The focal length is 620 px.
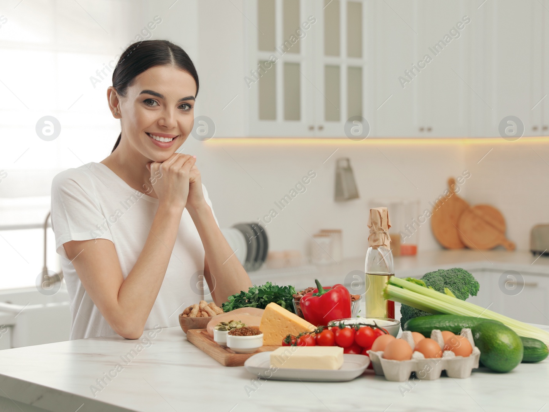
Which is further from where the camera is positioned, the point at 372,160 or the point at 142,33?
the point at 372,160

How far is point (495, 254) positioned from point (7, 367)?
3.43 m

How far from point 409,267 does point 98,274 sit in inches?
92.4

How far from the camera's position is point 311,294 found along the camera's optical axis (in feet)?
4.56

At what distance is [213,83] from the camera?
3.21 metres

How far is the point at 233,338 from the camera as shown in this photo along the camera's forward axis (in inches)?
46.7

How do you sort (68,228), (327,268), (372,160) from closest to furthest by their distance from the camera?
(68,228), (327,268), (372,160)

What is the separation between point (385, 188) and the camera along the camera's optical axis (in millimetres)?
4192

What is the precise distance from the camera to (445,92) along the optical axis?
3914mm

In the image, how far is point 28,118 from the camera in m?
2.87

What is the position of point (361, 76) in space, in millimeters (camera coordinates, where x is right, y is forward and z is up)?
(513, 3617, 761)

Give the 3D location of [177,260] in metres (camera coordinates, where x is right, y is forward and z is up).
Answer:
(-0.28, 1.78, -0.16)

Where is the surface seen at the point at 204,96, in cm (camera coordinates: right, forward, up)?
(-36, 319, 57)

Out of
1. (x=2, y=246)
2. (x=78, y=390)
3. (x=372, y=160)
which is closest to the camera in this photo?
(x=78, y=390)

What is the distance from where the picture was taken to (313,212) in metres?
3.87

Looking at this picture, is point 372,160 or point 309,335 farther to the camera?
point 372,160

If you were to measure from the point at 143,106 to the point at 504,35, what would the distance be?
2943 mm

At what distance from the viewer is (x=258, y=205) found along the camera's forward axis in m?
3.61

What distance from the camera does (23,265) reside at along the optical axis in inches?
115

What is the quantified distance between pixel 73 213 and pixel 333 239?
2.31m

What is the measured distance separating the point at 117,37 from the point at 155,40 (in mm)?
1532

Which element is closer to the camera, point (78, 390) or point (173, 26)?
point (78, 390)

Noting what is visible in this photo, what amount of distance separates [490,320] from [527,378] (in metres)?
0.13
